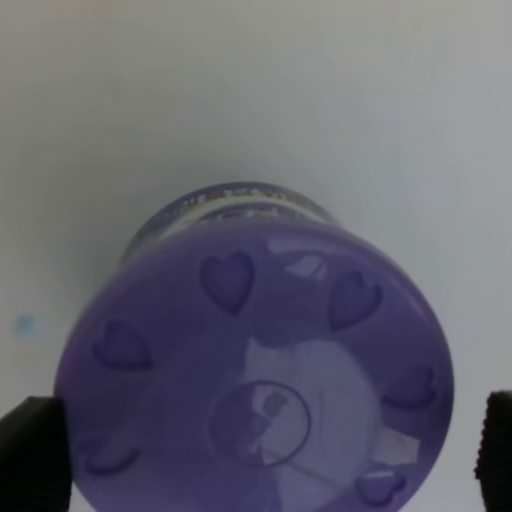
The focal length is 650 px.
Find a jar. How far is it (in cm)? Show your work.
Location: (258, 374)
Endpoints: (64, 351), (447, 351)
Size in the image = 447 - 64 = 383 px
True size ≈ 6.5 cm
Depth = focal length * true size / size in the image = 650 * 6.5 / 383 = 11.0 cm
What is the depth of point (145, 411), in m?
0.110
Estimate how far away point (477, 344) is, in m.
0.175
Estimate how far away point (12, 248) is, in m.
0.154
